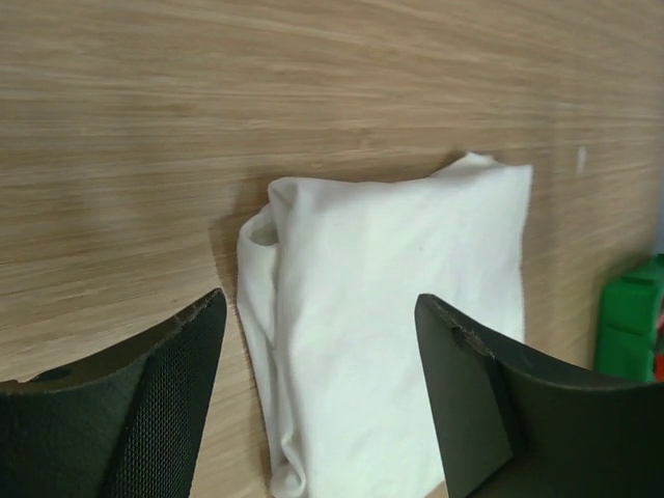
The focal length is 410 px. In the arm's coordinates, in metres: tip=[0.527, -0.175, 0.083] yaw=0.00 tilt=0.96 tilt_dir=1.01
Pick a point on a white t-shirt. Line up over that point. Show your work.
White t-shirt: pixel (393, 310)
Spot straight below the gripper: (259, 280)
Offset right in the picture ~ 0.081 m
Offset up in the picture ~ -0.025 m
Picture right, in the arm's axes = (cos(yaw), sin(yaw)) = (cos(0.00), sin(0.00)) = (1.000, 0.000)
Picture up, in the arm's axes = (-sin(yaw), cos(yaw)) = (0.000, 1.000)
Move = offset right * picture right + offset up * picture up = 0.081 * (1.000, 0.000) + (-0.025) * (0.000, 1.000) = (0.081, -0.025) m
New position = tip + move = (0.527, -0.175) + (0.081, -0.025) = (0.608, -0.200) m
Distance to move = sqrt(0.081**2 + (-0.025)**2) = 0.085 m
Lined up before moving (within 0.02 m)? 0.085 >= 0.02, so no
